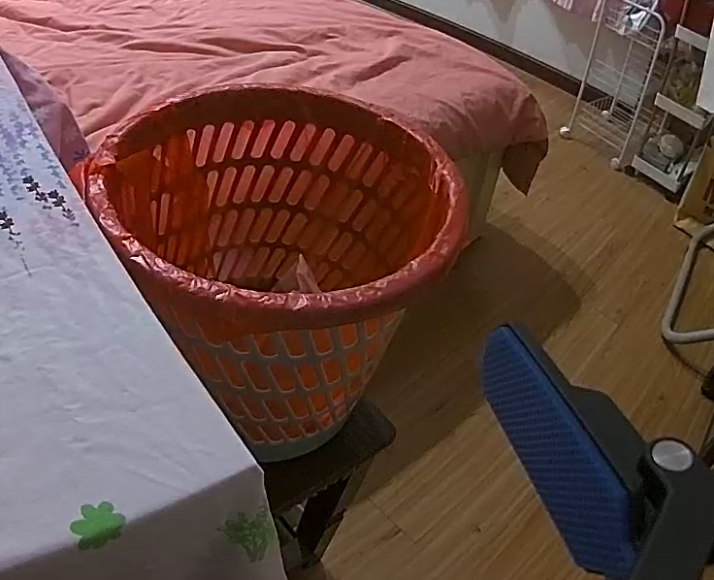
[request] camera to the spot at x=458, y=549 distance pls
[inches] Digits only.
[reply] 36.4
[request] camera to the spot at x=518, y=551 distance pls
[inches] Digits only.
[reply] 36.6
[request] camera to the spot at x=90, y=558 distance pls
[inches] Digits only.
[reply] 8.5
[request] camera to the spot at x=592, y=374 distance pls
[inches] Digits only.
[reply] 49.6
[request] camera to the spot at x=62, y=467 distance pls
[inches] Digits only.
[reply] 8.9
